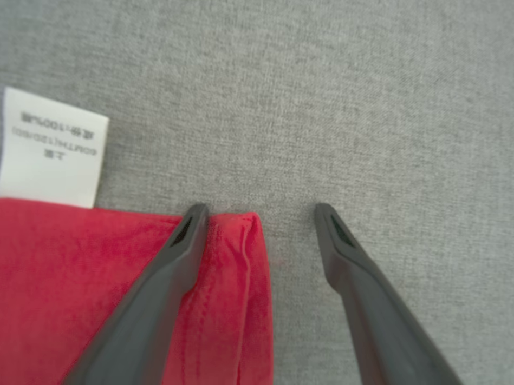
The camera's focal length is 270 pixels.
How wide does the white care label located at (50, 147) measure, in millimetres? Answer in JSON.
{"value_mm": 29}
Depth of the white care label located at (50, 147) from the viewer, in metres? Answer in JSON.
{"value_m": 0.079}
